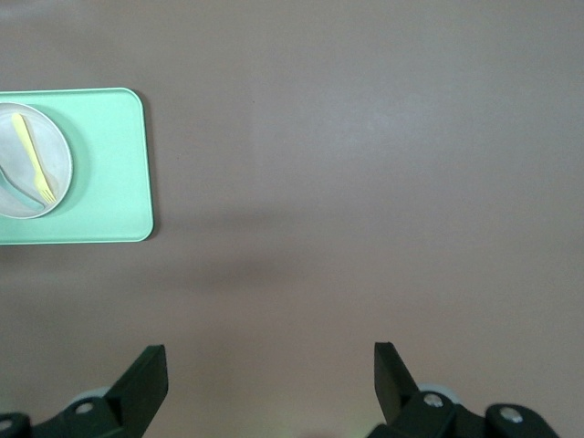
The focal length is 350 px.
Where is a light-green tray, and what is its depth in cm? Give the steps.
Location: (106, 205)
Edges: (73, 90), (76, 242)
Span in the image = sqrt((76 - 73)**2 + (242 - 90)**2) = 152 px
True span ~ 26.8 cm
Distance from the camera = focal length * true span / span in the image = 350 * 26.8 / 152 = 61.7 cm
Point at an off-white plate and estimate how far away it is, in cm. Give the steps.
Location: (51, 146)
Edges: (36, 109), (36, 216)
Span in the image = 216 - 109 = 107 px
True span ~ 18.6 cm
Distance from the camera = focal length * true span / span in the image = 350 * 18.6 / 107 = 60.8 cm
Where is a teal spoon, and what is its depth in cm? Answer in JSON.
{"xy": [25, 200], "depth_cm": 62.8}
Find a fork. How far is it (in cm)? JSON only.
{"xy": [41, 184], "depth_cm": 62.2}
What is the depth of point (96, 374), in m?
0.69
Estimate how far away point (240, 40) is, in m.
0.58
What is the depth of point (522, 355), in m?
0.65
